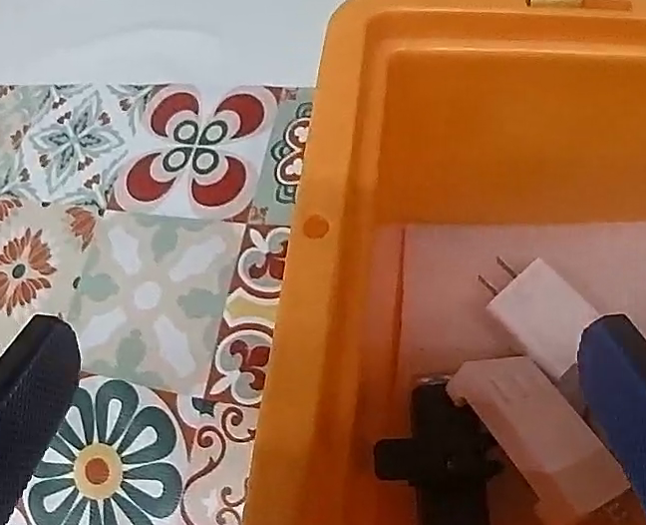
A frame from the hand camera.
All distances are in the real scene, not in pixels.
Pixel <614, 176> and pixel <45, 331> sit about 9.3 inches from each other.
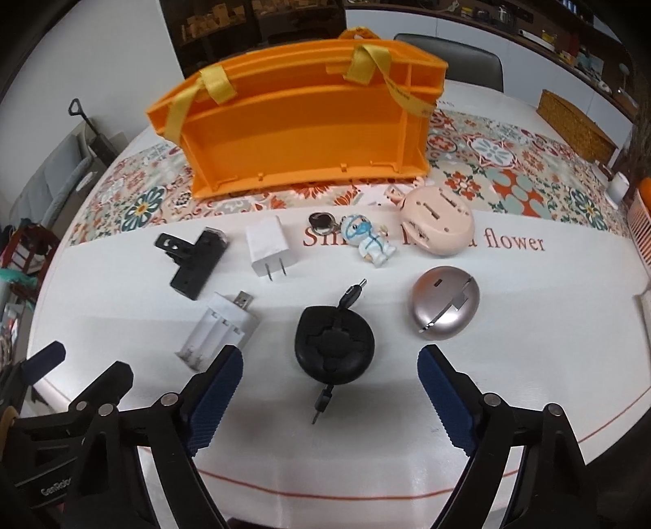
Pixel <469, 198> and pixel <260, 354> sit about 10.7 inches from each other.
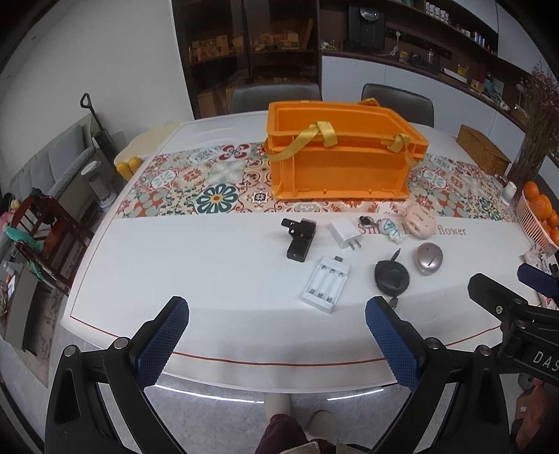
Pixel <128, 281> and pixel <397, 199> sit about 22.0 inches from each other.
